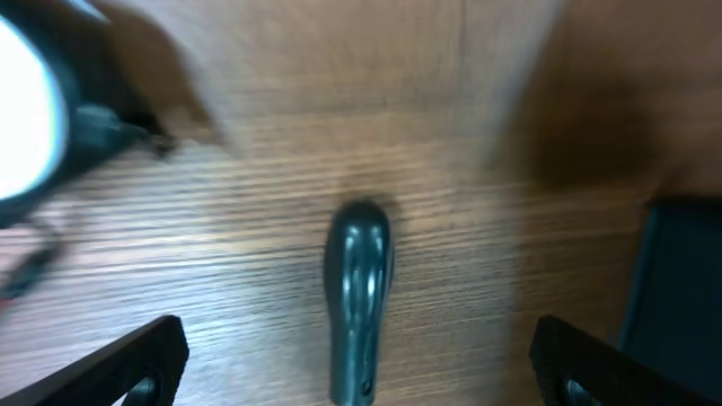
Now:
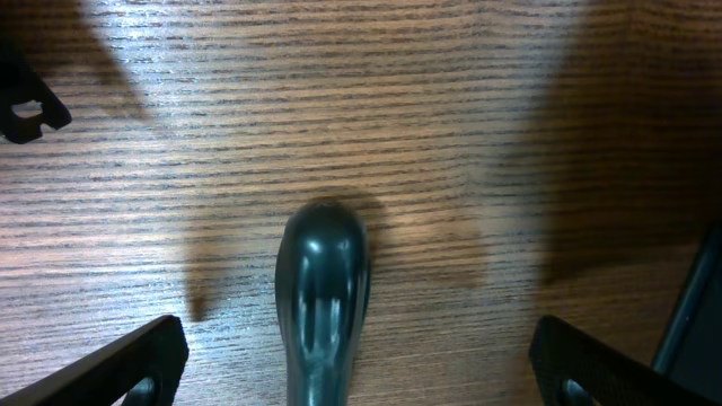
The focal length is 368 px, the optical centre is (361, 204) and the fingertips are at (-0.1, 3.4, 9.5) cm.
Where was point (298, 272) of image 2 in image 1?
[343, 253]
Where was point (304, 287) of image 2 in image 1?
[347, 264]
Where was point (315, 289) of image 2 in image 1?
[356, 266]
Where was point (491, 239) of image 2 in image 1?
[481, 226]
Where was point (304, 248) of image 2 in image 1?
[347, 234]
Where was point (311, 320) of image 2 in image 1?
[353, 296]
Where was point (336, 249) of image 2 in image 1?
[371, 234]
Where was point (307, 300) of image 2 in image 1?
[350, 277]
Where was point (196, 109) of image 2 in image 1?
[261, 136]
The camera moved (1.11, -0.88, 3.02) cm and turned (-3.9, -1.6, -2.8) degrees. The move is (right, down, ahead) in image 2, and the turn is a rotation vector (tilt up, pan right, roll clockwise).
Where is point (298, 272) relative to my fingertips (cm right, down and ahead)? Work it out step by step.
In image 1: (343, 253)
Lens distortion: small
Corrected for the turn = (343, 253) rotated by (3.9, 1.6, 2.8) degrees = (352, 227)
Parallax in x = 352 - 298 = 54 px
Pixels from centre = 352 - 361 = -9 px
Depth = (focal length × move right - pixels from centre × move ahead) / parallax = (368 × 1.11 - (-9) × 3.02) / 54 = (408.48 - (-27.18)) / 54 = 435.66 / 54 = 8.1 cm
Right of the camera = (x - centre x) × depth / focal length = (298 - 361) × 8.1 / 368 = -1.4 cm
Down from the camera = (y - centre y) × depth / focal length = (272 - 204) × 8.1 / 368 = 1.5 cm
From the fingertips = (right, down, depth) - fingertips = (-1.4, 1.5, 8.1) - (-0.1, 3.4, 9.5) = (-1.3, -1.9, -1.4) cm
Between the fingers? no
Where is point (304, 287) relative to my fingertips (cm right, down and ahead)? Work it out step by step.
In image 1: (347, 264)
Lens distortion: small
Corrected for the turn = (347, 264) rotated by (3.9, 1.6, 2.8) degrees = (355, 238)
Parallax in x = 355 - 304 = 51 px
Pixels from centre = 355 - 361 = -6 px
Depth = (focal length × move right - pixels from centre × move ahead) / parallax = (368 × 1.11 - (-6) × 3.02) / 51 = (408.48 - (-18.12)) / 51 = 426.6 / 51 = 8.4 cm
Right of the camera = (x - centre x) × depth / focal length = (304 - 361) × 8.4 / 368 = -1.3 cm
Down from the camera = (y - centre y) × depth / focal length = (287 - 204) × 8.4 / 368 = 1.9 cm
From the fingertips = (right, down, depth) - fingertips = (-1.3, 1.9, 8.4) - (-0.1, 3.4, 9.5) = (-1.2, -1.5, -1.1) cm
Between the fingers? no
